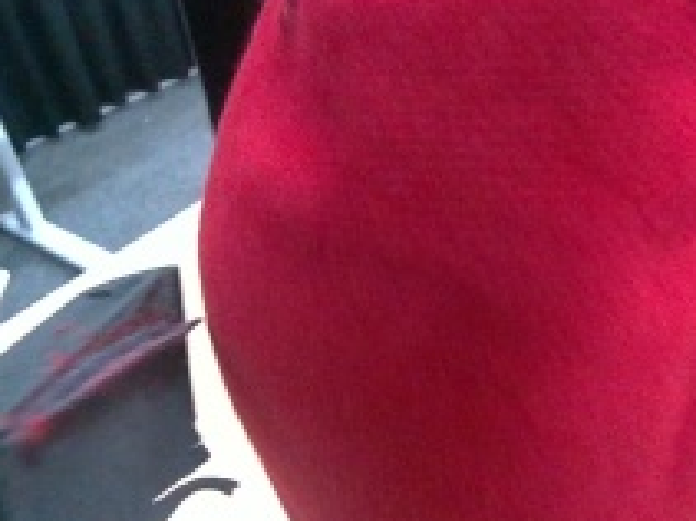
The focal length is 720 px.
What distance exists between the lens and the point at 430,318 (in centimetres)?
8.4

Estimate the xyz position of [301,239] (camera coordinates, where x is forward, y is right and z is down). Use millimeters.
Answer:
(89, -5, -3)

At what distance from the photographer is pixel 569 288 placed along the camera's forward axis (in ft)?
0.256

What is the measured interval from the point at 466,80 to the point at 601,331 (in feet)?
0.105

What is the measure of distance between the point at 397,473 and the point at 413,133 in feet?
0.144

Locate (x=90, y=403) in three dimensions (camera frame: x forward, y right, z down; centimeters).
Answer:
(7.3, -2.5, 1.4)

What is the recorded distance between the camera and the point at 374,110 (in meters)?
0.081

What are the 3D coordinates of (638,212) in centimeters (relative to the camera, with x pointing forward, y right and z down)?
(7.5, 3.2, -0.5)

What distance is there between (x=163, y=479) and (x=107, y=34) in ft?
8.441

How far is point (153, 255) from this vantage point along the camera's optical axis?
0.598 m

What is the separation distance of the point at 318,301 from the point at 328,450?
0.021 metres

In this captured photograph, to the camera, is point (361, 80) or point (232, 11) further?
point (232, 11)

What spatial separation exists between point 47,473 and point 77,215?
6.635ft

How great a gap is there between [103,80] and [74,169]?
16.85 inches

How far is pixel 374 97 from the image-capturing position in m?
0.081

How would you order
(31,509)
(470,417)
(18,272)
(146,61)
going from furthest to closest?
(146,61)
(18,272)
(470,417)
(31,509)

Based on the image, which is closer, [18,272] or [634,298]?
[634,298]

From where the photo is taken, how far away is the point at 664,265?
0.077 meters

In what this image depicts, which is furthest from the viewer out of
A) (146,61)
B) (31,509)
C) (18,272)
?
(146,61)

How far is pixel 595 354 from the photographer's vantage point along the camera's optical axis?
8.0 centimetres

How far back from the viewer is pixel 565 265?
7.8 centimetres

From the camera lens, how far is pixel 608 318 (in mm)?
79

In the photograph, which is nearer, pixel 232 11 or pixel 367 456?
pixel 367 456
